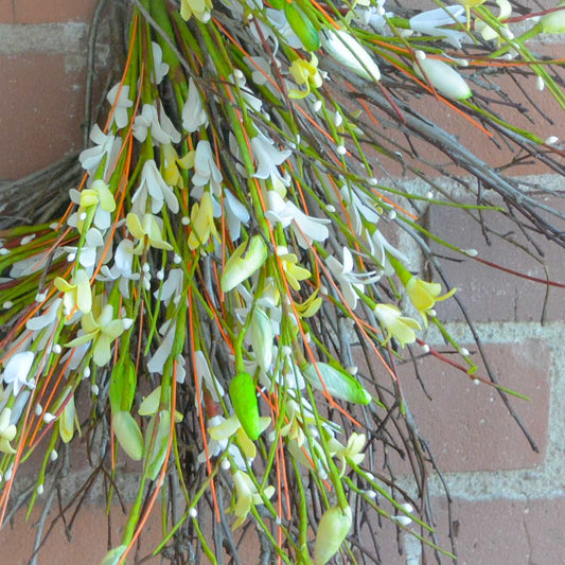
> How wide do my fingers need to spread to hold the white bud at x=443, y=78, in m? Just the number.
0.010
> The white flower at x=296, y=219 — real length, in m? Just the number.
0.025
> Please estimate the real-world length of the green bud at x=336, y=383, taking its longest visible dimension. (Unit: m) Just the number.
0.026
